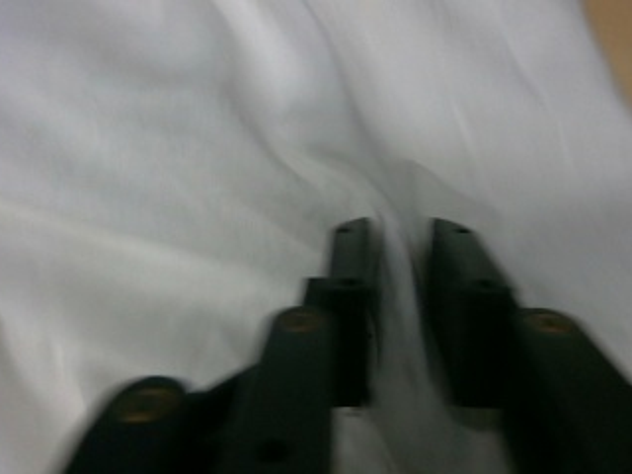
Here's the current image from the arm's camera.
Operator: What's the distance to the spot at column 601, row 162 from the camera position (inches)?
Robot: 4.9
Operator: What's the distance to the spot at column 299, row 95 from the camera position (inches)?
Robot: 5.9
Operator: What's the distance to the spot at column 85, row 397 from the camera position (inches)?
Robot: 4.9
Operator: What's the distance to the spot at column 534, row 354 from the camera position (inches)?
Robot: 2.5
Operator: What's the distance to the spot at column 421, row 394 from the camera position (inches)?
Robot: 4.1
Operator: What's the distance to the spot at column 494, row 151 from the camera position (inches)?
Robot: 5.2
